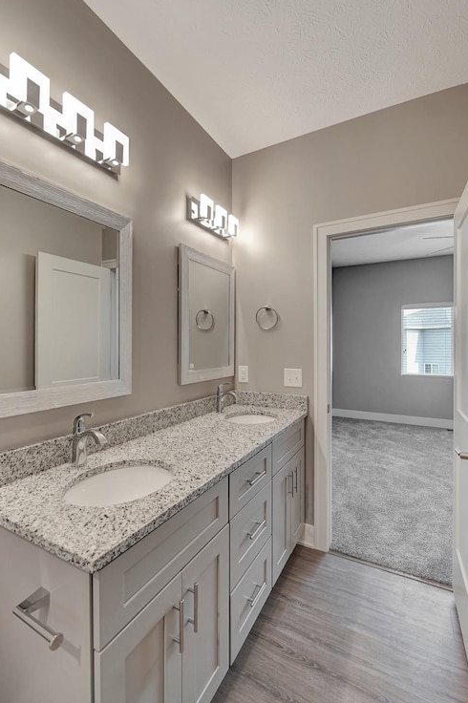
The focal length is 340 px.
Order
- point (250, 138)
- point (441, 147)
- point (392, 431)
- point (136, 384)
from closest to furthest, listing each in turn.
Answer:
point (136, 384), point (441, 147), point (250, 138), point (392, 431)

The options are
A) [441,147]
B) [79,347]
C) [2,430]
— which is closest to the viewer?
[2,430]

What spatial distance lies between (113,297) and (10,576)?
1029mm

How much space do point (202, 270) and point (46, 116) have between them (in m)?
1.12

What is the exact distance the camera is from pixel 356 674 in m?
1.39

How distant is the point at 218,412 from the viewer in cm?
218

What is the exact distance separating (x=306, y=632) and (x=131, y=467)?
3.78ft

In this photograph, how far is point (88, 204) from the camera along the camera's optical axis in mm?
1335

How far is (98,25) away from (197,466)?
1.87 metres

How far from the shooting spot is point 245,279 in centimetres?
249

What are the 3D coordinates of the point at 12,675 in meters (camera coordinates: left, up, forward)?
(0.60, -0.88, 0.89)

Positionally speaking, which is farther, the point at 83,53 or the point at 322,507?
the point at 322,507

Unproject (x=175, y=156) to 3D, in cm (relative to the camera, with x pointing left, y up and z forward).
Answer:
(34, 110, 192)

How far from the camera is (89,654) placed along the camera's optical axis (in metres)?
0.71

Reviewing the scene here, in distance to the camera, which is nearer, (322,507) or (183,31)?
(183,31)

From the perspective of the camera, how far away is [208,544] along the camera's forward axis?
44.4 inches

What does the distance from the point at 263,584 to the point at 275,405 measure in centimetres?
105

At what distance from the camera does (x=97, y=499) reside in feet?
3.78

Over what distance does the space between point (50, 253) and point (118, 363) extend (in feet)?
1.70

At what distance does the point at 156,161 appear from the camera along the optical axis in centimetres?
177

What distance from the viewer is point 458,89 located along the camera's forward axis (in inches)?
73.8

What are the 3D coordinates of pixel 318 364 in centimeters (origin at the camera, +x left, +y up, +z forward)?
(-53, -9, 221)

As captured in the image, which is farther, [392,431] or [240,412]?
[392,431]
